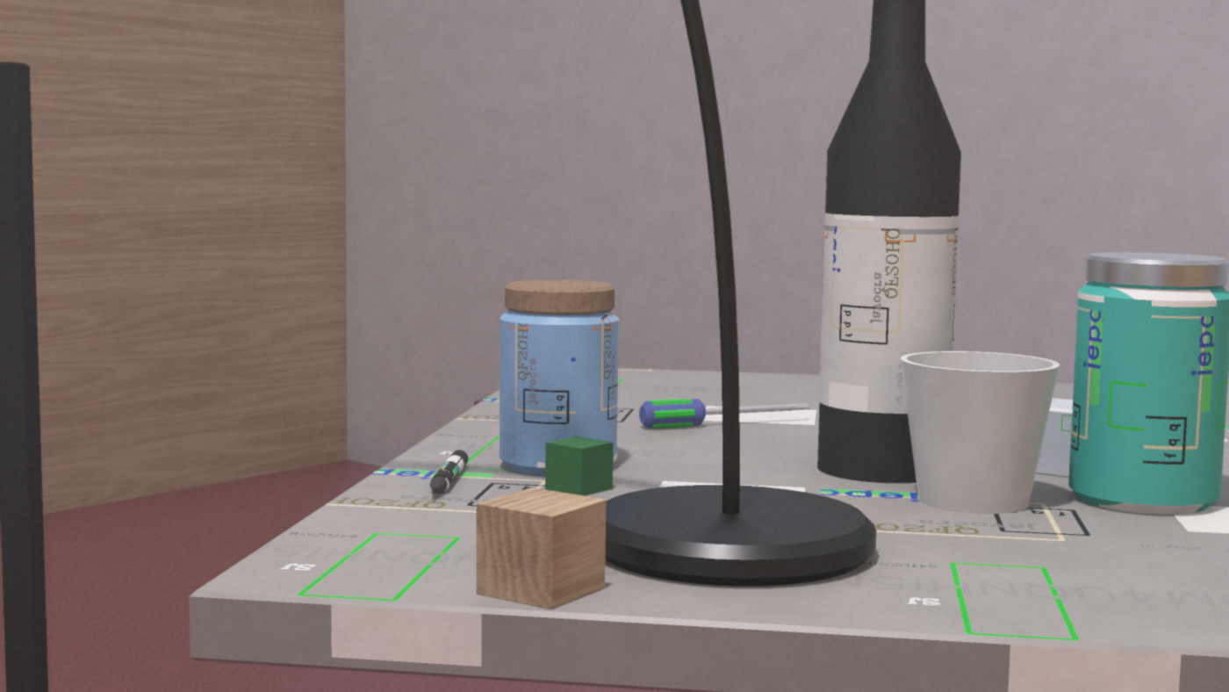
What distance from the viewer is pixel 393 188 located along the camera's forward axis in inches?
173.11

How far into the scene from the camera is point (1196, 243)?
117.46 inches

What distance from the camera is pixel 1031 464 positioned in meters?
0.83

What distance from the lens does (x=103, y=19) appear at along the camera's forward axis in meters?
3.89

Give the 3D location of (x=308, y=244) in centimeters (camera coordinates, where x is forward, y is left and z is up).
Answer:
(444.1, 85.6, 28.4)

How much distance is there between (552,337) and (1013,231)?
2.49m

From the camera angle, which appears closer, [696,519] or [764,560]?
[764,560]

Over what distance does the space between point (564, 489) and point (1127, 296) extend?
0.31 meters

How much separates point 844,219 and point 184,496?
3.48 metres

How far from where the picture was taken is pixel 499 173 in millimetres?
4131

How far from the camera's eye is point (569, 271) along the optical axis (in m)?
4.00

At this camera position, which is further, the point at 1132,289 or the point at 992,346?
the point at 992,346

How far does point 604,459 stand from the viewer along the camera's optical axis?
33.91 inches

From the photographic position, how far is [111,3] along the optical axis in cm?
390.3

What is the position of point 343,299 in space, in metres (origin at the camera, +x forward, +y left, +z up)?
(4.557, 0.778, 0.135)

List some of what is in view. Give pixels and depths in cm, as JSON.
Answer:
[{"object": "jar", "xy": [557, 368], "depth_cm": 88.7}, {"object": "pen", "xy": [449, 472], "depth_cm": 86.4}]

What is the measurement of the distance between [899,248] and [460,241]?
342.2 cm

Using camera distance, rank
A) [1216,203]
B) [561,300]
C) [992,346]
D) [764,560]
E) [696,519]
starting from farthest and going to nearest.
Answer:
[992,346], [1216,203], [561,300], [696,519], [764,560]
